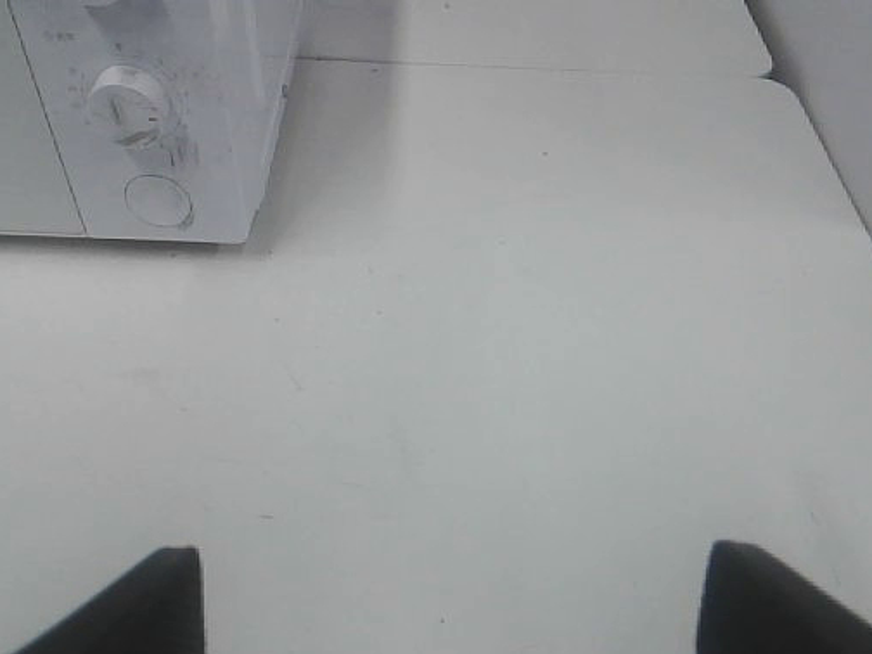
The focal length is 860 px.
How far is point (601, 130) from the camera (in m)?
0.64
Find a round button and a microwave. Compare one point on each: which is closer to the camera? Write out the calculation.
Round button: at (160, 199), depth ≈ 48.8 cm
Microwave: at (104, 120), depth ≈ 43.2 cm
Comparison: 43.2 < 48.8
Answer: microwave
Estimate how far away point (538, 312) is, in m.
0.51
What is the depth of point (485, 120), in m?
0.65
